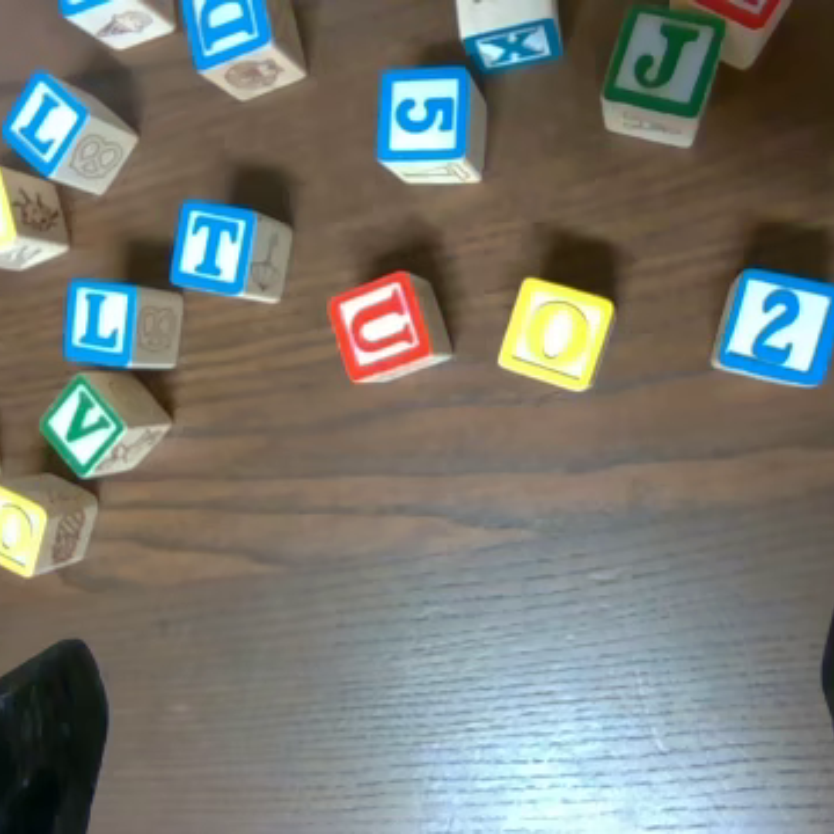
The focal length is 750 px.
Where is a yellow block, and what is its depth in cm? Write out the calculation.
Location: (557, 334)
Opposite edges: (510, 320), (603, 349)
Span in pixels = √((603 − 510)² + (349 − 320)²) = 97 px
True span ≈ 3.0 cm
Distance from the camera = focal length × true span / span in pixels = 750 × 3.0 / 97 = 23.2 cm
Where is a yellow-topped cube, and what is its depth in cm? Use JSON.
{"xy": [1, 205], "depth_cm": 28.9}
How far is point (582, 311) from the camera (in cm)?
23.4
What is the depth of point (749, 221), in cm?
24.8
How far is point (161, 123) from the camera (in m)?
0.30
